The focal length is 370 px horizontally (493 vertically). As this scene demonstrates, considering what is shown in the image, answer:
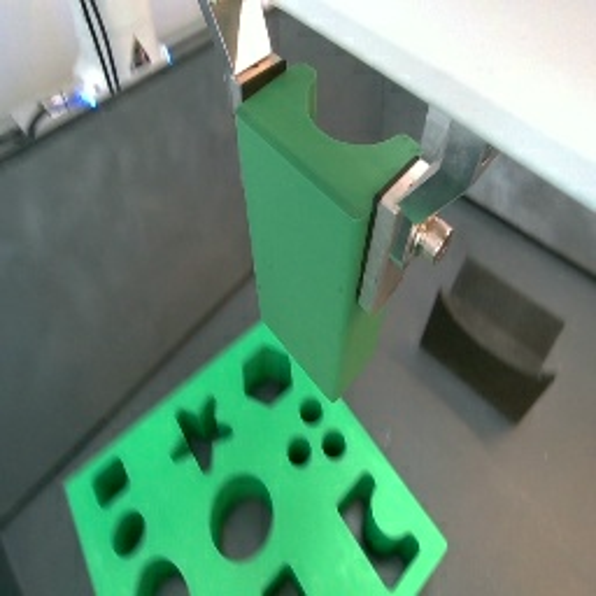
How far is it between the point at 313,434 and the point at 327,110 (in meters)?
0.384

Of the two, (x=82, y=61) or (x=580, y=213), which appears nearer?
(x=580, y=213)

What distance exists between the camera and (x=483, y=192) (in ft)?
1.797

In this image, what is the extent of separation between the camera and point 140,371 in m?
0.413

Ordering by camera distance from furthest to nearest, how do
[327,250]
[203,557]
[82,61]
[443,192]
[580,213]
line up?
1. [82,61]
2. [580,213]
3. [203,557]
4. [327,250]
5. [443,192]

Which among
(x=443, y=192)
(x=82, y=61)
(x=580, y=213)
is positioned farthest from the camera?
(x=82, y=61)

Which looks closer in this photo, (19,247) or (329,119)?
(19,247)

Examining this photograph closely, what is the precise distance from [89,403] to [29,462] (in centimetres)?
6.4

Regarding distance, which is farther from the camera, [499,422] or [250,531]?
[499,422]

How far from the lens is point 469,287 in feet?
1.509

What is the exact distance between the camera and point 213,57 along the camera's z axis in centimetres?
45.9

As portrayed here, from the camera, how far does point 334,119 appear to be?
565 millimetres

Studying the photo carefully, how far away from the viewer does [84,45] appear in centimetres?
54.3

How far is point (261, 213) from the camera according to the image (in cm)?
15.5

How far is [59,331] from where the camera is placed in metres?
0.368

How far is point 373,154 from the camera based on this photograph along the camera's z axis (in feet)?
0.406

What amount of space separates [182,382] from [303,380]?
0.483 ft

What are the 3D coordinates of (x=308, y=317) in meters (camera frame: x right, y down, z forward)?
(0.008, 0.006, 0.166)

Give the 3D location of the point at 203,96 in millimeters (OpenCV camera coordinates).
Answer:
(-109, -191, 453)

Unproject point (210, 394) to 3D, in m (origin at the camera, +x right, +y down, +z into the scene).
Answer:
(-0.078, 0.069, 0.355)

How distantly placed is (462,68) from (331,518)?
0.945 ft

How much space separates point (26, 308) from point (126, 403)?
122 mm

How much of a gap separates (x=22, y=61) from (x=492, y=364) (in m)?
0.907
